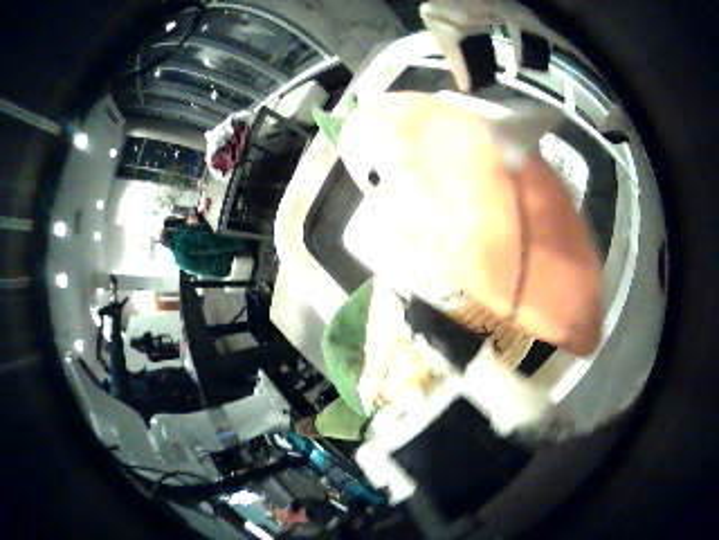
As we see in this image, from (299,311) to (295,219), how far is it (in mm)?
226

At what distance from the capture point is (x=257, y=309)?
112.2 centimetres

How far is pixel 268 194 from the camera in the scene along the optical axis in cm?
174.6

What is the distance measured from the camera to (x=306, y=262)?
0.612 ft

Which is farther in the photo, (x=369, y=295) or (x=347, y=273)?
(x=347, y=273)

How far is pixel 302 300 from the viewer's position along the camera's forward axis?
352 millimetres

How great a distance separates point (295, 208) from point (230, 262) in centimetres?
190.4

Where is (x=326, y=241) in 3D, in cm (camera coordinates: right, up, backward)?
(-4.4, 3.6, -24.4)

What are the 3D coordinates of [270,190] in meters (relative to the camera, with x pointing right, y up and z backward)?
(-1.002, 0.884, -1.728)

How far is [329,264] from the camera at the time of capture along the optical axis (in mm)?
201

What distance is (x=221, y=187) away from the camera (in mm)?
1014

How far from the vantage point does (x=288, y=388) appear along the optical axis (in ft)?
1.115

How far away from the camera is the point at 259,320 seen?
113.1cm

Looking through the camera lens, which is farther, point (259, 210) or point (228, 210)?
point (259, 210)

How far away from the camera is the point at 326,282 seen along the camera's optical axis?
17.3 centimetres

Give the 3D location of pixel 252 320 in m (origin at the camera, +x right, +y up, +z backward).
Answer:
(-0.839, -0.437, -1.191)

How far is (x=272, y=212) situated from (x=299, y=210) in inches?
68.55

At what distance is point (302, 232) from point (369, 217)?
3.81 inches

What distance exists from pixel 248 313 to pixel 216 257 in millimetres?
770

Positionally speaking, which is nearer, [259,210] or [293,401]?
[293,401]

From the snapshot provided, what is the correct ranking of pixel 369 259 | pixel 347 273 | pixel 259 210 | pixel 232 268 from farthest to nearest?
1. pixel 259 210
2. pixel 232 268
3. pixel 369 259
4. pixel 347 273

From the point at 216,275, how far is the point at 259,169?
5.248 ft

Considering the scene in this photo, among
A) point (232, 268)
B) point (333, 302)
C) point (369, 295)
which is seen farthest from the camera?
point (232, 268)
